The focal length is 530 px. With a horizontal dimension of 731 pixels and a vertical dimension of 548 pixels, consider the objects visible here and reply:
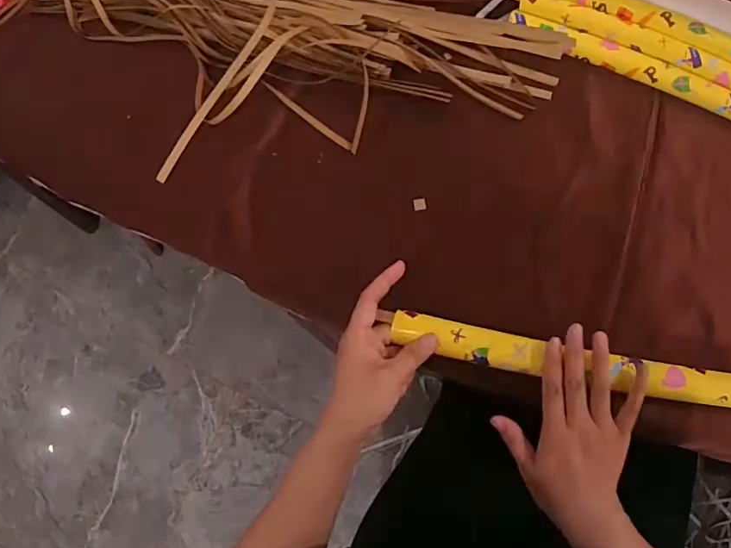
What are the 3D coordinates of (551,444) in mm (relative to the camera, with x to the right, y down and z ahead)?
(147, 139, 389)

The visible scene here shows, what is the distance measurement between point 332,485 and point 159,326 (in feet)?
3.53

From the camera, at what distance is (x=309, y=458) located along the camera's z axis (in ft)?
1.32

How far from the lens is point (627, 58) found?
19.06 inches

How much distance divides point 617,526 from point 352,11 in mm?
598

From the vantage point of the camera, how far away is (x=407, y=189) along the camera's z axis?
508 mm

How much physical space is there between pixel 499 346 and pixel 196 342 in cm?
105.5

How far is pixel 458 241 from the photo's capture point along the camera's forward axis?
48.2 cm

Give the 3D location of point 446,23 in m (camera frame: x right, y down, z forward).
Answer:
(0.096, -0.280, 0.547)

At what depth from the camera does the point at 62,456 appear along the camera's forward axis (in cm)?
128.1

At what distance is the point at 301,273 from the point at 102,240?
1.21 metres

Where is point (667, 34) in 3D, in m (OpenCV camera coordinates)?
(0.331, -0.238, 0.457)

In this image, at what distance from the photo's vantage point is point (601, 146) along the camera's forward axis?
48.5 cm

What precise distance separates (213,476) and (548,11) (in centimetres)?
121.5

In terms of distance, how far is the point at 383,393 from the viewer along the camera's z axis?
409 millimetres

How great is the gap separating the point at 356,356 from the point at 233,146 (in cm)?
28.6

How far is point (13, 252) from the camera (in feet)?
4.97

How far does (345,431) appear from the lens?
1.321 feet
